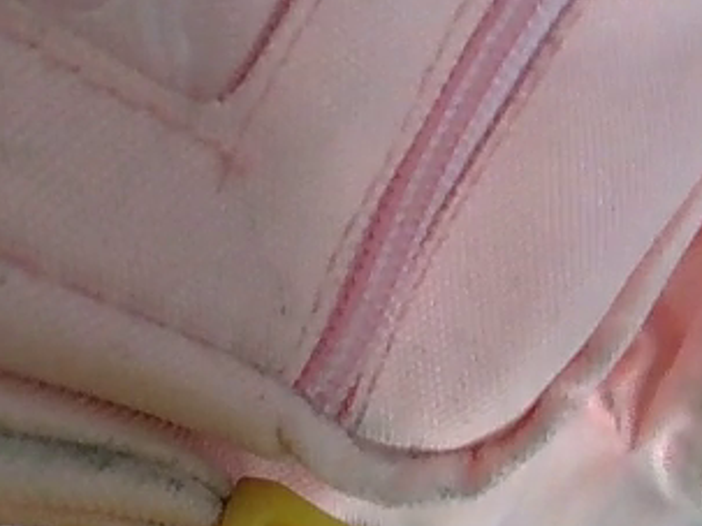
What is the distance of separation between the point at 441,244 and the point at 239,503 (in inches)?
1.73

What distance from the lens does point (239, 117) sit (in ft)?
0.312

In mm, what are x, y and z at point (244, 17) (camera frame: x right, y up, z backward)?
(-11, 25, -90)

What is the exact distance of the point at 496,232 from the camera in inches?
4.65

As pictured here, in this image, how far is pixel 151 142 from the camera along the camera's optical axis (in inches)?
3.51

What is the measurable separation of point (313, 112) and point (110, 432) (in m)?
0.040

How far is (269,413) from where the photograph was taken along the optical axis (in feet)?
0.341

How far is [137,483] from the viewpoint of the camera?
0.286 ft

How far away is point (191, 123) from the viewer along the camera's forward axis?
0.092m

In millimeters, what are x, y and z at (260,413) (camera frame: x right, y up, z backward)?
(-10, -17, -103)

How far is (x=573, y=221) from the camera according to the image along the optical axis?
0.396 feet

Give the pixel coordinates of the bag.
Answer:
[522,221]

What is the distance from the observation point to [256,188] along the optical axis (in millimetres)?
98

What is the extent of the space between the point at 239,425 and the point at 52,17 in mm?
48
